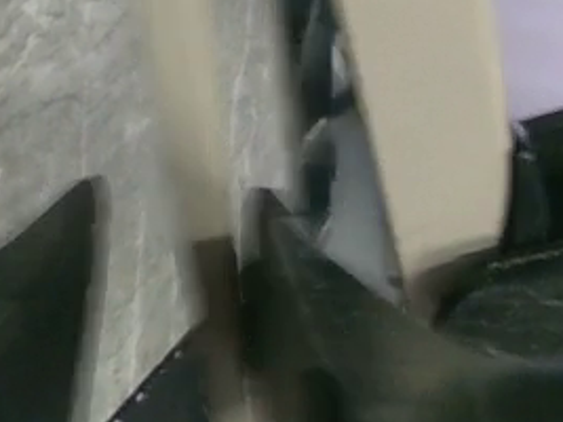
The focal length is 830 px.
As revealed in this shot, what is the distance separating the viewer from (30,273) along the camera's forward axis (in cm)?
9.9

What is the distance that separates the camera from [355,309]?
92 millimetres

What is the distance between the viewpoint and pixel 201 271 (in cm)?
12.2

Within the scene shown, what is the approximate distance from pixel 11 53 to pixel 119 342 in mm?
161

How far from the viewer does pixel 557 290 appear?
12.8 centimetres

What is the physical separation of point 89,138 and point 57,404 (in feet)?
0.921

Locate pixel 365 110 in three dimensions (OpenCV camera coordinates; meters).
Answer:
(0.012, -0.014, 0.116)

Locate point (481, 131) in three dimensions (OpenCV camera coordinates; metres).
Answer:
(0.028, -0.011, 0.120)

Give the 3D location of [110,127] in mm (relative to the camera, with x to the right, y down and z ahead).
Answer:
(-80, -39, 383)

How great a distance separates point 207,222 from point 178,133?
1.5 centimetres

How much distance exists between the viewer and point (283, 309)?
0.301 ft

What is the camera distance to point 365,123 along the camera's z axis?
4.62 inches

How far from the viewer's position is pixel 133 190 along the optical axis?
407mm

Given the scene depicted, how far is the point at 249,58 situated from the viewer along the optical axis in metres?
0.499

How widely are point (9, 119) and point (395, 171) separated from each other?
237 millimetres

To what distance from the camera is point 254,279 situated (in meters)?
0.115

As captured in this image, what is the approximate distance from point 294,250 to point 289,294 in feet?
0.048
